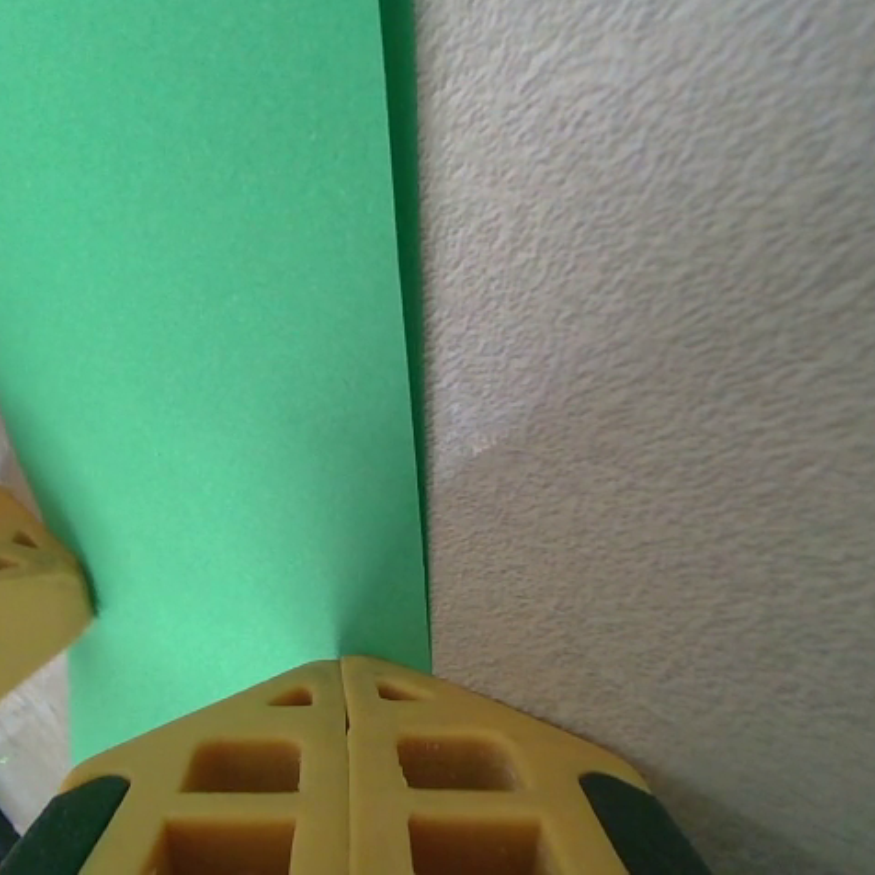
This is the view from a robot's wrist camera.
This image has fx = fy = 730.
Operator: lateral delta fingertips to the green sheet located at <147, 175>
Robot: Around 0.022 m left.
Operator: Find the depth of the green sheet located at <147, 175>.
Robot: It's 0.075 m away.
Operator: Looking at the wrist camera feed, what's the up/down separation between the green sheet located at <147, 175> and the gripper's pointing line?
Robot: 0.062 m up.
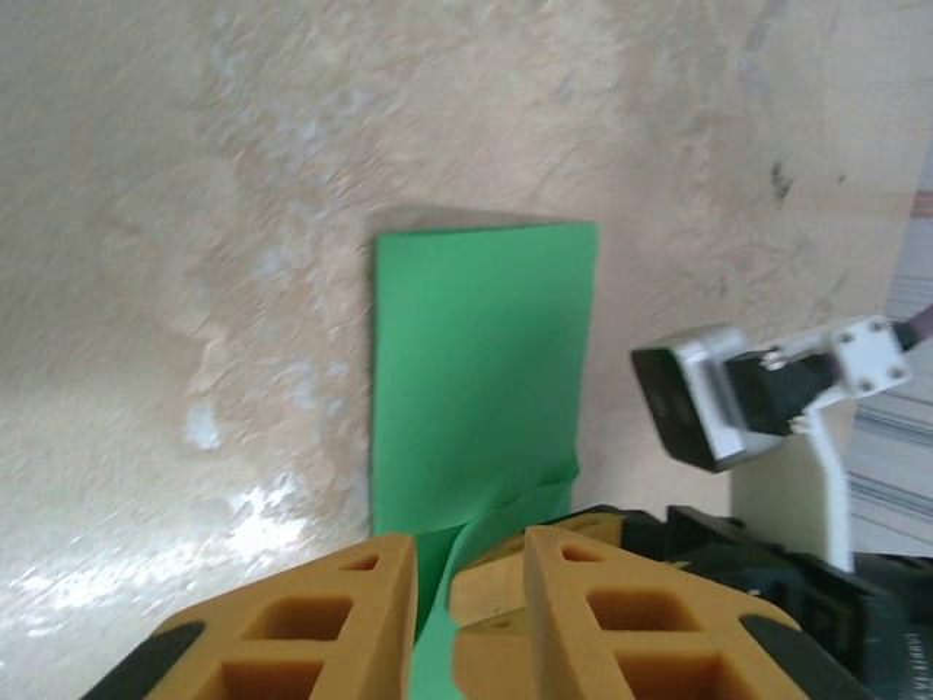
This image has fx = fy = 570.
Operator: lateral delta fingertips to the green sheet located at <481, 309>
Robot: Around 0.005 m right.
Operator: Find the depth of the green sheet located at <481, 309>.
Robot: It's 0.176 m away.
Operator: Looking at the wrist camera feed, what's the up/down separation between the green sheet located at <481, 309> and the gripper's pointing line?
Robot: 0.005 m up.
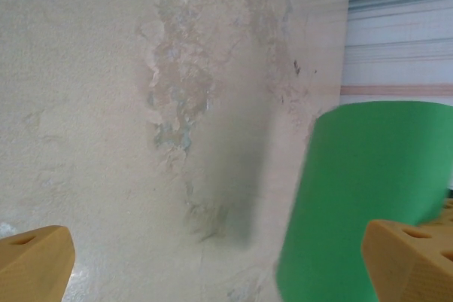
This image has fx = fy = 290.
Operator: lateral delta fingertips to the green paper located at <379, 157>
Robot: Around 0.122 m right.
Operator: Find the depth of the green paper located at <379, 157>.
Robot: It's 0.214 m away.
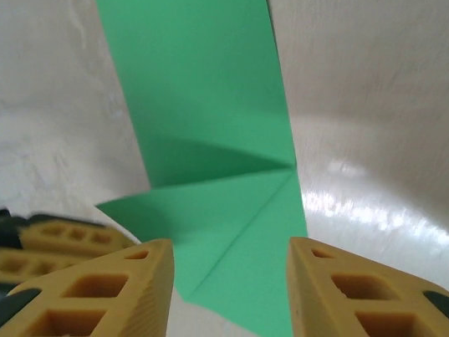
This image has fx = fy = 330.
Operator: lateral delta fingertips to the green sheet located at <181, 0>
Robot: Around 0.021 m left.
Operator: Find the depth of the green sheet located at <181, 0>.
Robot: It's 0.137 m away.
